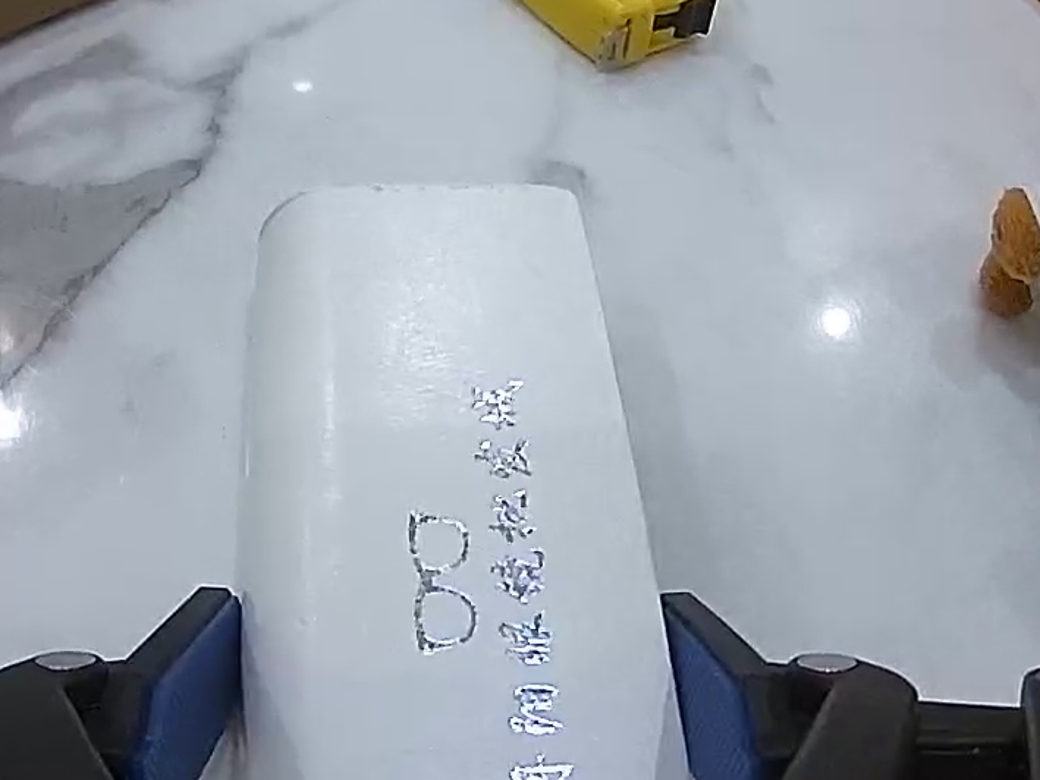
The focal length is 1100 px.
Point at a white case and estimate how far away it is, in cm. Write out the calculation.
Location: (443, 431)
Endpoints: (238, 551), (650, 551)
Size in pixels = 650 − 238 = 412 px
True size ≈ 5.3 cm
Depth = focal length × true size / size in pixels = 1100 × 5.3 / 412 = 14.2 cm
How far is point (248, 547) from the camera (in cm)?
14.0
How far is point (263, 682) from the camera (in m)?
0.125
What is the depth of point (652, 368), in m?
0.208
